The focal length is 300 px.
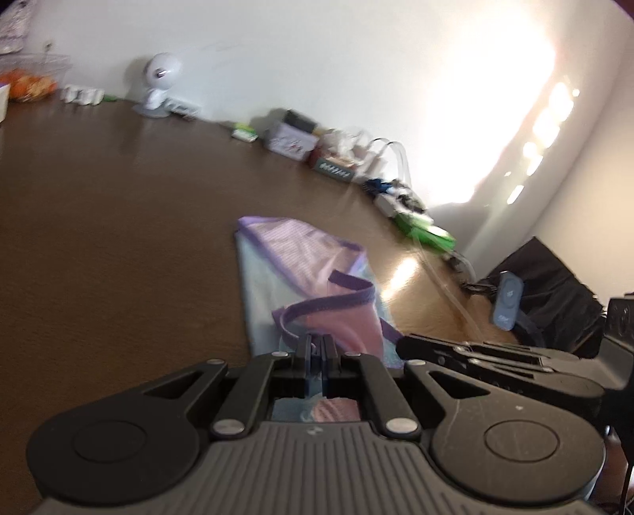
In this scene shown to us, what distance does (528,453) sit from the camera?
40mm

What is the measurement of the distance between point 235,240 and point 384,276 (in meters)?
0.206

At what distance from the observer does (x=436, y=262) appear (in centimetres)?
55.2

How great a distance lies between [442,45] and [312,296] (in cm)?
74.9

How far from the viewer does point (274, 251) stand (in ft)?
1.001

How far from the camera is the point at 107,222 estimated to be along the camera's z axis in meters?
0.215

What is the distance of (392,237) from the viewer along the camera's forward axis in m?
0.532

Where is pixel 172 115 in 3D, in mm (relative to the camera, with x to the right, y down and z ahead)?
(-302, -318, 510)

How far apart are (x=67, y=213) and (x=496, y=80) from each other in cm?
103.6

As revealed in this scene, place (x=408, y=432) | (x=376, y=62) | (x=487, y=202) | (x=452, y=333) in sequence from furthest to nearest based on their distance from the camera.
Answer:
1. (x=487, y=202)
2. (x=376, y=62)
3. (x=452, y=333)
4. (x=408, y=432)

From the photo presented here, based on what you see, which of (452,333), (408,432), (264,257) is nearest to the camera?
(408,432)

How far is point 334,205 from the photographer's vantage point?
0.511 meters

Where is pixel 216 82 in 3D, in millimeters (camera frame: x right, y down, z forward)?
(-221, -410, 539)

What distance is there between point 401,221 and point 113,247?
523mm

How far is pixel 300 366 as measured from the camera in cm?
10.2

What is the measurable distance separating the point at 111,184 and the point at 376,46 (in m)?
0.642

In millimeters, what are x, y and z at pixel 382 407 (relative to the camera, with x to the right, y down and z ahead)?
(16, 34, 65)

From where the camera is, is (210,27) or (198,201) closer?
(198,201)

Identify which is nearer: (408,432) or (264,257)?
(408,432)

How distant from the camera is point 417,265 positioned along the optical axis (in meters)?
0.487

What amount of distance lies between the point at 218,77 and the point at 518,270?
1051 mm

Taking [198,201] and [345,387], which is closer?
[345,387]

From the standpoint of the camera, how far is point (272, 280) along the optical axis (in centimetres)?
26.8
